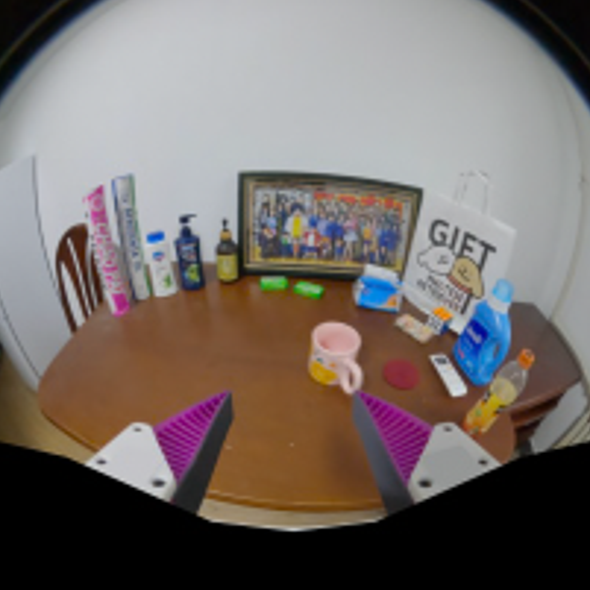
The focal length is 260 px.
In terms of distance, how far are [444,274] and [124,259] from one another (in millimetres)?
934

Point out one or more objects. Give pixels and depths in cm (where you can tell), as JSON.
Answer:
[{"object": "round wooden table", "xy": [230, 368], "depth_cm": 52.9}, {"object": "chair", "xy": [74, 265]}, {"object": "orange bottle", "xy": [497, 400], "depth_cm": 31.5}, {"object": "blue carton", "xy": [485, 339], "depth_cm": 45.8}]

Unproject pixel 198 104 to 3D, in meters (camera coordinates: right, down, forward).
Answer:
(-0.331, -0.654, 0.641)

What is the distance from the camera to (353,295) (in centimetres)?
80.8

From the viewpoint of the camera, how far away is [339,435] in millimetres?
400

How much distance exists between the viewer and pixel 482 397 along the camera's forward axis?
0.356 metres

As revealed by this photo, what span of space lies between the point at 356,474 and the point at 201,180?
3.070ft

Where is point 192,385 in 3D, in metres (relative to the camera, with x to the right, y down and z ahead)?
(-0.212, 0.187, 0.477)

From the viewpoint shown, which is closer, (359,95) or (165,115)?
(359,95)

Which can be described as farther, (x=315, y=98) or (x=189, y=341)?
(x=315, y=98)

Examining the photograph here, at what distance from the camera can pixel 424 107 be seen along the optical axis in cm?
59.5

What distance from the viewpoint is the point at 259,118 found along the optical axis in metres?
0.679

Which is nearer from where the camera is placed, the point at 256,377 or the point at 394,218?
the point at 256,377

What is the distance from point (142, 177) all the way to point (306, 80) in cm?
68.7

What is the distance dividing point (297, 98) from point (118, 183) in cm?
59.3

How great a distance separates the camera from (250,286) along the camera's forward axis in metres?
0.822

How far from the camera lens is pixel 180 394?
1.491 ft

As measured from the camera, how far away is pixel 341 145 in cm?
71.5
